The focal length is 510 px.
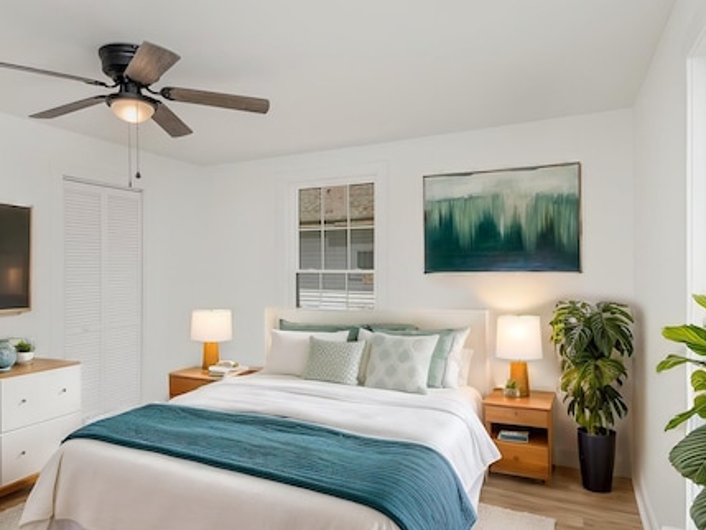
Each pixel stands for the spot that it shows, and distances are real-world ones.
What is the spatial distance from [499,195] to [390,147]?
1.01m

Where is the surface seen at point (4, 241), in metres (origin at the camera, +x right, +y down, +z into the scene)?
(-2.47, -0.17, 3.37)

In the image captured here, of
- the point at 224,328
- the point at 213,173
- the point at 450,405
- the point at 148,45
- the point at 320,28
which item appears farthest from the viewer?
the point at 213,173

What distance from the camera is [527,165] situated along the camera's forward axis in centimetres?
408

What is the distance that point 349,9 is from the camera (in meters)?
2.26

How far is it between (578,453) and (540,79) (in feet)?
8.33

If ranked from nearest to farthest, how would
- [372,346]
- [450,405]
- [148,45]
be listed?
[148,45], [450,405], [372,346]

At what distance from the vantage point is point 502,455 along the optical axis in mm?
3594

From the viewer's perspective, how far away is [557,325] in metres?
3.66

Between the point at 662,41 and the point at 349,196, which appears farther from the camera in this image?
the point at 349,196

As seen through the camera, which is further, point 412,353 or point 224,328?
point 224,328

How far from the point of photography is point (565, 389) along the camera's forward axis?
11.6 feet

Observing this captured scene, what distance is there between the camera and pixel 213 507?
6.43 feet

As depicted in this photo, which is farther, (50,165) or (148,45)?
(50,165)

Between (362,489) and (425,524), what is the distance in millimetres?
269

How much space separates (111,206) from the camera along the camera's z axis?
427 centimetres

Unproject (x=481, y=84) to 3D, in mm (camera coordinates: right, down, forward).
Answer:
(774, -1104, 3248)

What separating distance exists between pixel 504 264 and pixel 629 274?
83 centimetres

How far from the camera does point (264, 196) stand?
5.00 meters

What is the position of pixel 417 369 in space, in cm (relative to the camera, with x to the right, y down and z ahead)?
(42, 70, 345)

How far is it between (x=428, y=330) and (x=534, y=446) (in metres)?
1.10

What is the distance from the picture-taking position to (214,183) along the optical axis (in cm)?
523

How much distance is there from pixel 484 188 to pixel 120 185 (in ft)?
10.1
